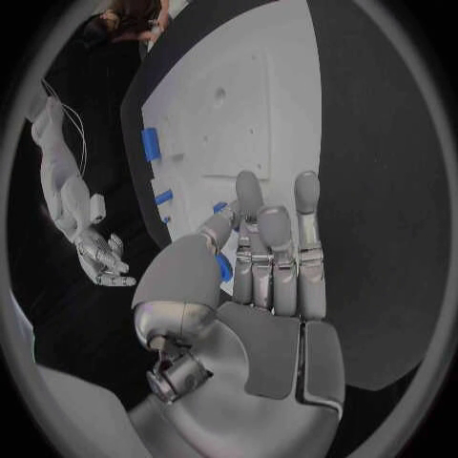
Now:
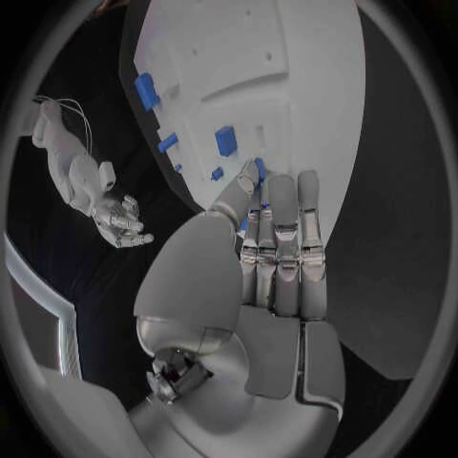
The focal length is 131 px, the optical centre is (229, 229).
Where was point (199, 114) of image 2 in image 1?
[198, 184]
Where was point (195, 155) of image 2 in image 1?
[186, 214]
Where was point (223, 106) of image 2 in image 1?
[220, 186]
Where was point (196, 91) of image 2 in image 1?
[198, 167]
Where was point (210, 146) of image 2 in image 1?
[202, 212]
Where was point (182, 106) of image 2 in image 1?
[183, 172]
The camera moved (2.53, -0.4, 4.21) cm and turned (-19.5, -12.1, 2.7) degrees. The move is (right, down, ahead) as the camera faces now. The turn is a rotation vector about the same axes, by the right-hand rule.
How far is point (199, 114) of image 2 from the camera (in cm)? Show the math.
Same point in image 1: (198, 184)
Lens distortion: too large to triangulate
Depth by eye ≈ 14.8 cm
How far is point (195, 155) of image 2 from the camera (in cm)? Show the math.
Same point in image 1: (186, 214)
Lens distortion: too large to triangulate
Depth by eye ≈ 23.0 cm
